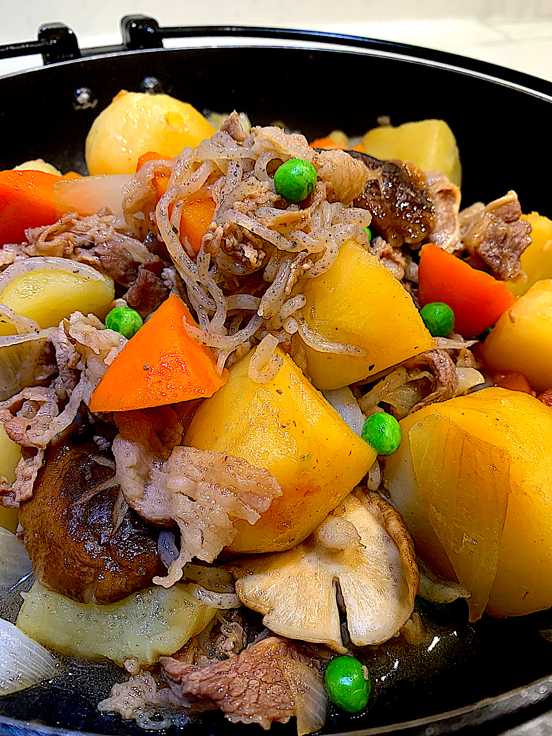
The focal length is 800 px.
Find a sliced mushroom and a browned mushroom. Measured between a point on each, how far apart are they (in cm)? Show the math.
Sliced mushroom: pixel (330, 562), depth ≈ 19.2 cm
Browned mushroom: pixel (85, 530), depth ≈ 18.6 cm
Offset in the image plane ≈ 5.8 cm
Depth offset = 19.2 − 18.6 = 0.6 cm
Total distance = √(offset in the image plane² + depth offset²) = √(5.8² + 0.6²) = 5.8 cm
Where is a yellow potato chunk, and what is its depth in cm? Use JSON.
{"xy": [283, 449], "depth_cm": 18.3}
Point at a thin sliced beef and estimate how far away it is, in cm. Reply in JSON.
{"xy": [95, 244], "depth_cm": 22.2}
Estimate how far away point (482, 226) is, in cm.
24.3
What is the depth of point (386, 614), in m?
0.185
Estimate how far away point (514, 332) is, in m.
0.227
